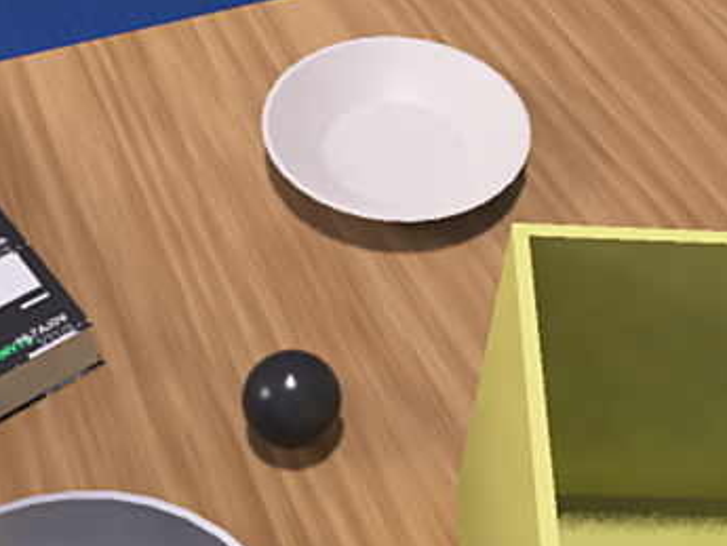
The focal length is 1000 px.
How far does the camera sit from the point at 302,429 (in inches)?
16.21

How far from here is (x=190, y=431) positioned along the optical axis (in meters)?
0.444

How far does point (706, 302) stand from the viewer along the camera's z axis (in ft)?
1.038

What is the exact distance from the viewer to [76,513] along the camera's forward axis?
387 millimetres

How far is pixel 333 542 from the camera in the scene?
412 mm

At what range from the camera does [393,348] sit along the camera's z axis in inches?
18.64

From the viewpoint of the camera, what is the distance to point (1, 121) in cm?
56.4

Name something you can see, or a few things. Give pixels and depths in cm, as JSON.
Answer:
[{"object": "plate", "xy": [397, 129], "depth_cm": 56.3}]

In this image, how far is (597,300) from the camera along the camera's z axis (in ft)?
1.041
